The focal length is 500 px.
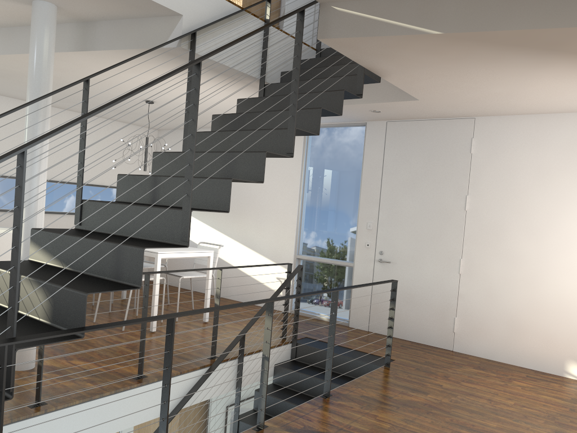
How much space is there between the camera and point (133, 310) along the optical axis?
5322 mm

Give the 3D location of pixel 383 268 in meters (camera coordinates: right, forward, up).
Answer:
(0.98, 5.14, -0.40)

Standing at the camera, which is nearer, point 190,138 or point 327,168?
point 190,138

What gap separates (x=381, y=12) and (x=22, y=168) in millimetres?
2048

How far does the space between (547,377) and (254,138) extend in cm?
314

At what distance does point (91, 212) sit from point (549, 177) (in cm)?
366

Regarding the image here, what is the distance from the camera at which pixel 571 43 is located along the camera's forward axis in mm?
2640

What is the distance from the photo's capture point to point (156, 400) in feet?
11.0

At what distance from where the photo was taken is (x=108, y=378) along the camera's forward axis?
3.29 m

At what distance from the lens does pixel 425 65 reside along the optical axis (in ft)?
10.6

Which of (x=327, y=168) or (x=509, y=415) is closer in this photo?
(x=509, y=415)

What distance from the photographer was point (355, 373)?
4210 millimetres

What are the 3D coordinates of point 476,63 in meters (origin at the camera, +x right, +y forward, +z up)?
(1.17, 3.10, 1.03)

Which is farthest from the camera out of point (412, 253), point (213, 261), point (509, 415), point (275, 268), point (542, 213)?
point (275, 268)

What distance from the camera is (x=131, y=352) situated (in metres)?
3.88

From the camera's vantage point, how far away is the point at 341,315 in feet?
18.2

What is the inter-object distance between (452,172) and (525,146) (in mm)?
663

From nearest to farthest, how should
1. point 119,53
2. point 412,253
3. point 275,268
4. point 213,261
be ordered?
point 119,53 < point 412,253 < point 213,261 < point 275,268

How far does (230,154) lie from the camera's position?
2765 millimetres

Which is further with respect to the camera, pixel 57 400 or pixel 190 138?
pixel 57 400

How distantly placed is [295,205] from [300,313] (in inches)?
49.4

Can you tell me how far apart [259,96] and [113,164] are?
3.54 metres

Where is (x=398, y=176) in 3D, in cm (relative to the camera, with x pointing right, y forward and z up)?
(111, 506, 54)
